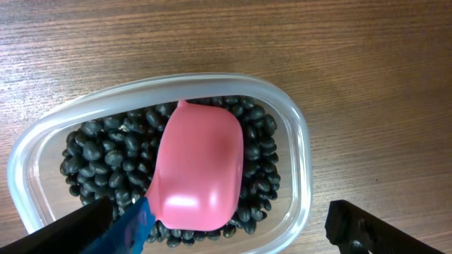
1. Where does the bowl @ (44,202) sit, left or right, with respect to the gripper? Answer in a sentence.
I'd say left.
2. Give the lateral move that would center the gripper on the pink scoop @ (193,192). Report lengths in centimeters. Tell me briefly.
Around 1.5 cm to the left.
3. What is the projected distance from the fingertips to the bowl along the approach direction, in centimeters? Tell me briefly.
2.4 cm ahead.
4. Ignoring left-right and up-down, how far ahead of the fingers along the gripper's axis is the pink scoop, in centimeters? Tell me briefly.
Roughly 2.0 cm.
